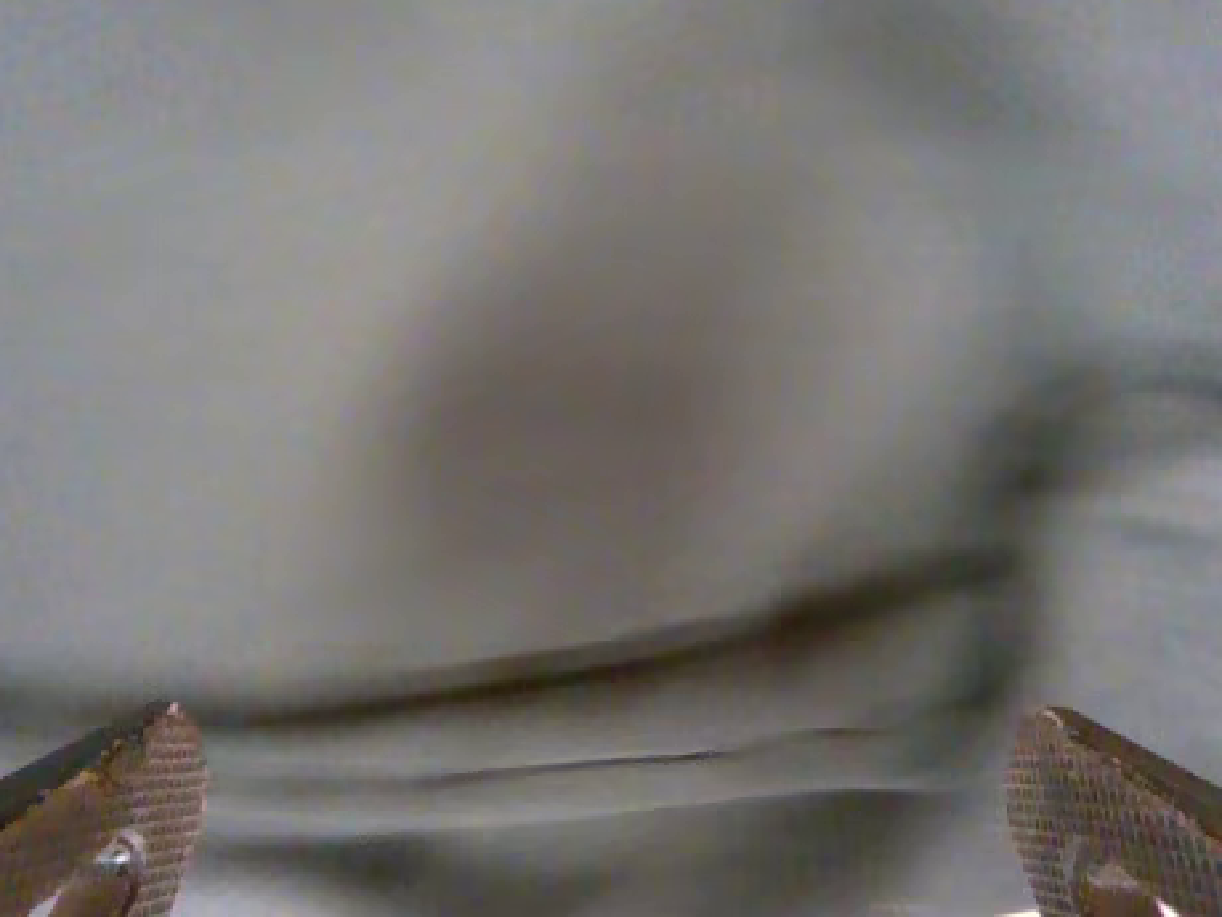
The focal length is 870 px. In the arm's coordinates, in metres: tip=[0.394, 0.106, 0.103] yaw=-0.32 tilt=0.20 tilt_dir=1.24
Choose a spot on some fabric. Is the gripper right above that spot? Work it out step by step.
Fabric: at (591, 381)
Where the gripper would land: (604, 477)
Offset right in the picture ≈ -0.003 m
Offset up in the picture ≈ 0.022 m
Picture right, in the arm's axes = (cos(yaw), sin(yaw)) = (cos(-0.32), sin(-0.32)) = (0.949, -0.315)
Picture up, in the arm's axes = (-sin(yaw), cos(yaw)) = (0.315, 0.949)
Move = offset right * picture right + offset up * picture up = -0.003 * (0.949, -0.315) + 0.022 * (0.315, 0.949) = (0.004, 0.022) m
New position = tip + move = (0.394, 0.106) + (0.004, 0.022) = (0.398, 0.128) m
Distance to move = sqrt(0.004^2 + 0.022^2) = 0.022 m
Lined up (within 0.02 m)? 0.022 >= 0.02, so no
